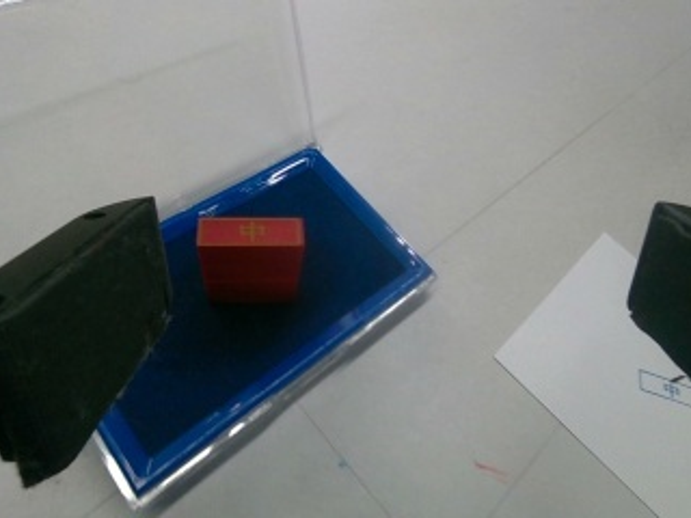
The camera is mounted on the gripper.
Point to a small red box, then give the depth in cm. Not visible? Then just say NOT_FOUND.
249,257, 15.1 cm
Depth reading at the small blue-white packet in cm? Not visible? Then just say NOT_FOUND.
NOT_FOUND
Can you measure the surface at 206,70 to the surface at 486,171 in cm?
Measured in 3D, the distance from the surface at 206,70 to the surface at 486,171 is 16.4 cm.
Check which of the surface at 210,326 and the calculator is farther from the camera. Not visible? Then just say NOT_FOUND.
NOT_FOUND
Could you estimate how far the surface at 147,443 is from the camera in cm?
The surface at 147,443 is at a depth of 15.1 cm.
